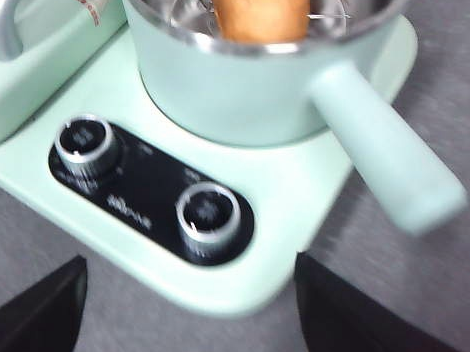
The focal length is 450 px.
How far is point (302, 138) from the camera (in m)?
0.27
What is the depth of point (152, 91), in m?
0.28
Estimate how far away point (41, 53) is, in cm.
27.8
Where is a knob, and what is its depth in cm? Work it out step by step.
Position in the image: (87, 147)
Endpoints: (73, 118), (101, 174)
Size in the image = √((101 - 73)² + (174 - 118)²) = 63 px
Actual size ≈ 3.7 cm
Distance = focal length × actual size / size in the image = 450 × 3.7 / 63 = 26.4 cm
